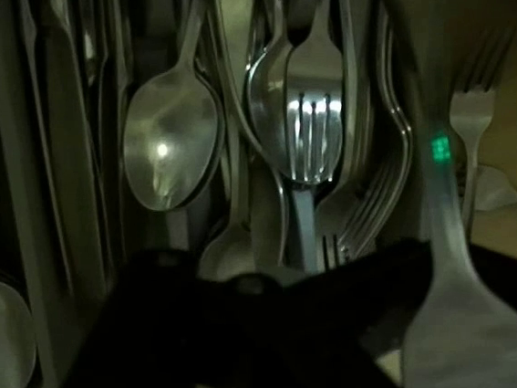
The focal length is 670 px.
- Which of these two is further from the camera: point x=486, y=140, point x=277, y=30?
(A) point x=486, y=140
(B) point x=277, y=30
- A
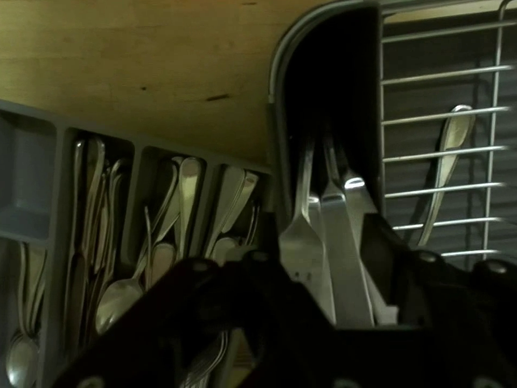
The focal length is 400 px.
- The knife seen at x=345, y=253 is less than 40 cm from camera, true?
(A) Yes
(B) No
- A
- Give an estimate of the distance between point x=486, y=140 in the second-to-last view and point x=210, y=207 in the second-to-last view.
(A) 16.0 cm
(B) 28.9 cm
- A
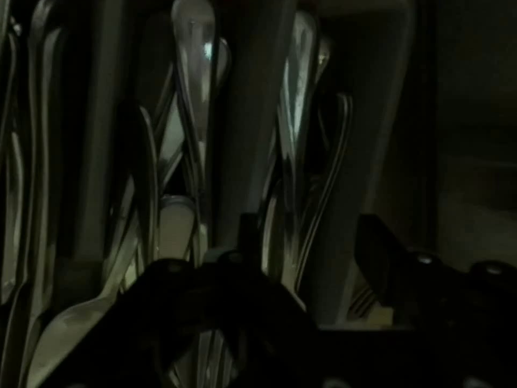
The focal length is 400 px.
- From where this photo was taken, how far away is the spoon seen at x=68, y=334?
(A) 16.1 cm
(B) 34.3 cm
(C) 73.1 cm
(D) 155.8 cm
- A
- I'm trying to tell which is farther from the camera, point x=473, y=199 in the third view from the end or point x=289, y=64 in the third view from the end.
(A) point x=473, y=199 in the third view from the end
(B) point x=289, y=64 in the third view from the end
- A
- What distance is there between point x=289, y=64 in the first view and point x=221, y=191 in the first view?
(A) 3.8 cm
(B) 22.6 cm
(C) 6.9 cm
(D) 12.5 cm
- C
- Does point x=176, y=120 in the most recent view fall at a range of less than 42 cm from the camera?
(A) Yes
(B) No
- A
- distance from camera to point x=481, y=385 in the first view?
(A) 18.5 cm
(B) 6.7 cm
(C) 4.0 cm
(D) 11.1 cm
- D
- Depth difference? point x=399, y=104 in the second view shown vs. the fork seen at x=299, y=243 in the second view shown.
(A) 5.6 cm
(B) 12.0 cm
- B
